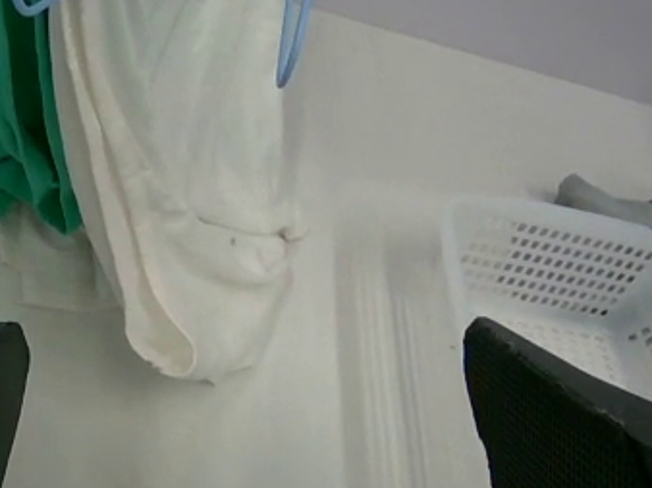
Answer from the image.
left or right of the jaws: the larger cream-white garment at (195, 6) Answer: left
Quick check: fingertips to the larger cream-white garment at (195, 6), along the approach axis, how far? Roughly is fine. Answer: approximately 36cm
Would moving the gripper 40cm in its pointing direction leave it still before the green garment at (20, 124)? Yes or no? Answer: no
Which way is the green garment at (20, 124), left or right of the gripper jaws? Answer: left
